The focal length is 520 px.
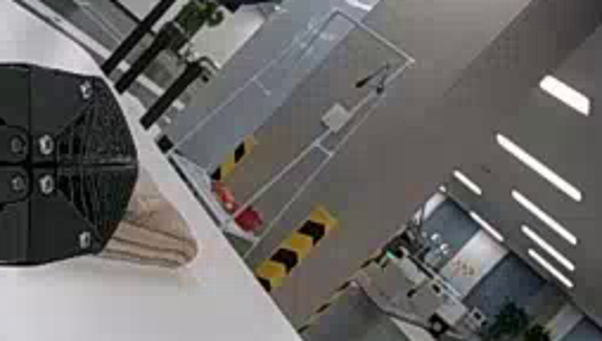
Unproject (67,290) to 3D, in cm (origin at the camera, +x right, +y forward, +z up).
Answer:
(-19.3, 42.8, -9.9)

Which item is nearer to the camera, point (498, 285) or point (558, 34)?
point (558, 34)

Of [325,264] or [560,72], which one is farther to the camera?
[560,72]

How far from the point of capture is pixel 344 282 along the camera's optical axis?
3085mm

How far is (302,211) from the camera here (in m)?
2.52

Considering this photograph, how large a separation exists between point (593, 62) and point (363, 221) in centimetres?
209.3

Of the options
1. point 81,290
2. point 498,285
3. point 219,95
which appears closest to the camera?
point 81,290

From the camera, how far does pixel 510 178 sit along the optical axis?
7.66m

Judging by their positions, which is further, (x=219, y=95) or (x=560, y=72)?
(x=560, y=72)

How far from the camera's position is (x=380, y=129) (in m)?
2.48

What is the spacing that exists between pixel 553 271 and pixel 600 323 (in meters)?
2.00

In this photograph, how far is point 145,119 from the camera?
246.5 cm

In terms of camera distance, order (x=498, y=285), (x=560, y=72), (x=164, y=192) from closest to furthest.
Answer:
(x=164, y=192)
(x=560, y=72)
(x=498, y=285)

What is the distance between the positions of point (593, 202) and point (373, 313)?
2.85 m

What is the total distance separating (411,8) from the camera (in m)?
2.64

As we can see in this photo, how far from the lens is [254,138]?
281.3 centimetres

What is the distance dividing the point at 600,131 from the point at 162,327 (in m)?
4.61

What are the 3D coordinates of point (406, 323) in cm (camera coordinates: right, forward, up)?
(151.8, 741.8, -220.0)

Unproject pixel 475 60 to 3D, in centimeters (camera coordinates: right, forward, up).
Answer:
(81.7, 238.9, 51.7)

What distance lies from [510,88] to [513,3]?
55.1cm

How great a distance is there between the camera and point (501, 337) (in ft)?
41.56

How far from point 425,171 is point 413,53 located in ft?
2.12

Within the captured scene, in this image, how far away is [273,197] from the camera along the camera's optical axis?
2.61m
